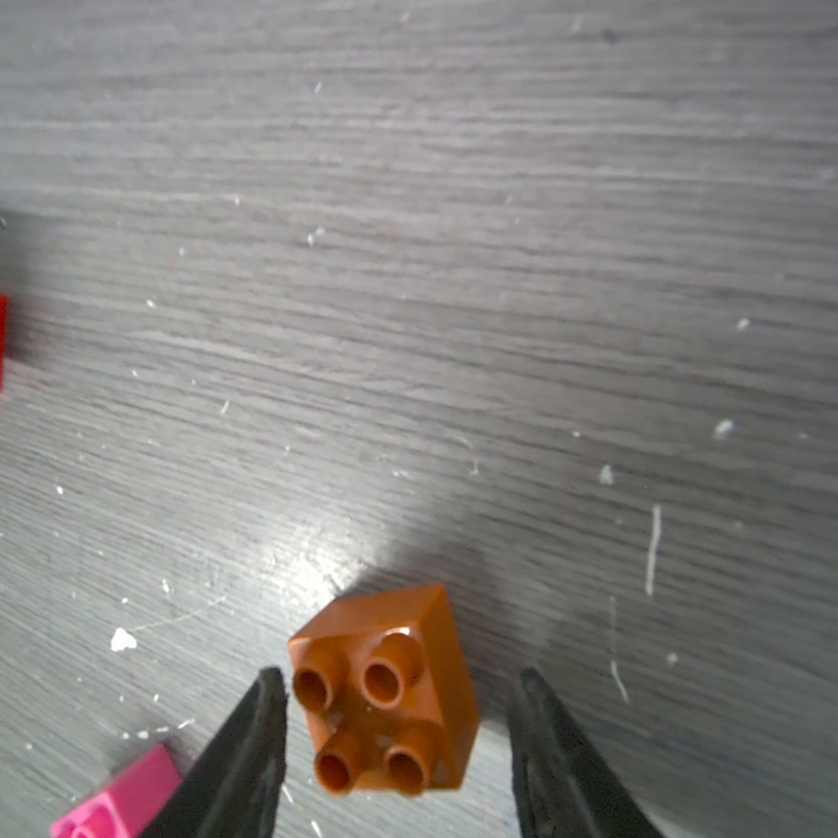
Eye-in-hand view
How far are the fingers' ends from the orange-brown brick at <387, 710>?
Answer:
0.2 in
